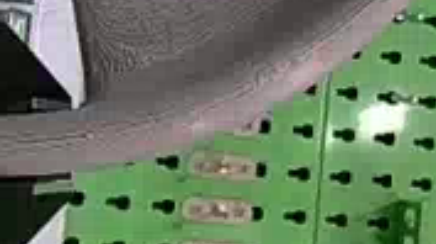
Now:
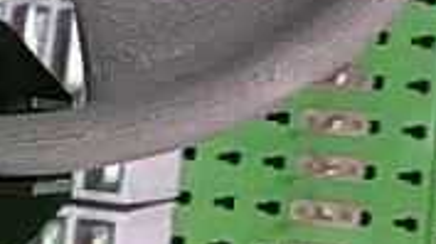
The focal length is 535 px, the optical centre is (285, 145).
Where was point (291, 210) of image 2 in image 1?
[186, 208]
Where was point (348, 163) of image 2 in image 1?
[239, 162]
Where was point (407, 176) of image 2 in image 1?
[296, 172]
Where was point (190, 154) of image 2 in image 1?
hidden
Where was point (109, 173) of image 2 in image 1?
out of view
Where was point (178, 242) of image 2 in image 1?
out of view
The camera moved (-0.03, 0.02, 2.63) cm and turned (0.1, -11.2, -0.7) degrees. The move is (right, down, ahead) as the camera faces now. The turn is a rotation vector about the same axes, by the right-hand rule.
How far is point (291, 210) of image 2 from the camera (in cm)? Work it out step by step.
In image 1: (186, 208)
Lens distortion: small
Corrected for the turn = (186, 208) rotated by (-0.1, 11.2, 0.7) degrees = (291, 207)
Parallax in y = 207 - 210 = -3 px, too small to triangulate
Depth ~ 58.3 cm
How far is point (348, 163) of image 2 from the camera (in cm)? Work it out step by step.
In image 1: (239, 162)
Lens distortion: small
Corrected for the turn = (239, 162) rotated by (-0.1, 11.2, 0.7) degrees = (344, 163)
Parallax in x = 344 - 348 = -4 px, too small to triangulate
Depth ~ 58.2 cm
